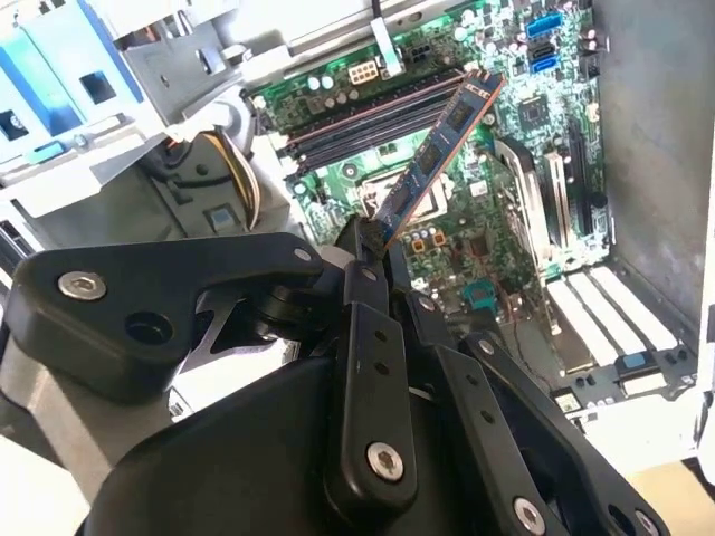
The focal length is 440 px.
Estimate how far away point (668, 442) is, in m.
0.567
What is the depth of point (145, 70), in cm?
19.1
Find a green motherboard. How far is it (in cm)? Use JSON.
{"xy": [492, 257], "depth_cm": 40.2}
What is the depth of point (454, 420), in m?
0.081
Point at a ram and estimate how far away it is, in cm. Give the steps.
Location: (441, 146)
Endpoints: (381, 226), (491, 73)
Apparent size = √((491 − 381)² + (226 − 73)²) = 188 px
True size ≈ 6.1 cm
Distance from the camera = focal length × true size ÷ apparent size = 440 × 6.1 ÷ 188 = 14.3 cm
